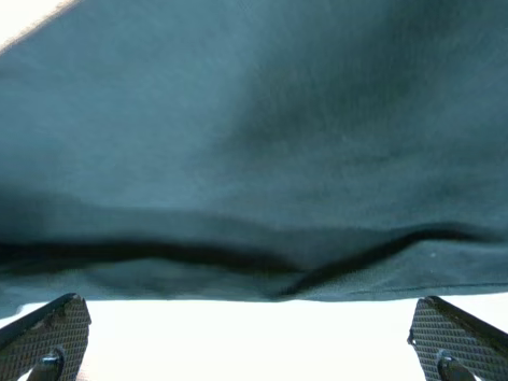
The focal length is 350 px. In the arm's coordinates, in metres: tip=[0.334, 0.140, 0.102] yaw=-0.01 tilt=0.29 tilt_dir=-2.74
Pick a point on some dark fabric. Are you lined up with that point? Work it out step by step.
Dark fabric: at (256, 147)
Going straight down, the gripper lands at: (305, 147)
Offset right in the picture ≈ -0.027 m
Offset up in the picture ≈ -0.003 m
Picture right, in the arm's axes = (cos(yaw), sin(yaw)) = (cos(-0.01), sin(-0.01)) = (1.000, -0.010)
Picture up, in the arm's axes = (-sin(yaw), cos(yaw)) = (0.010, 1.000)
Move = offset right · picture right + offset up · picture up = -0.027 · (1.000, -0.010) + (-0.003) · (0.010, 1.000) = (-0.027, -0.003) m
Goal = tip + move = (0.334, 0.140) + (-0.027, -0.003) = (0.307, 0.137) m
Length of the move = √((-0.027)² + (-0.003)²) = 0.027 m
Lined up (within 0.02 m)? 0.027 ≥ 0.02, so no
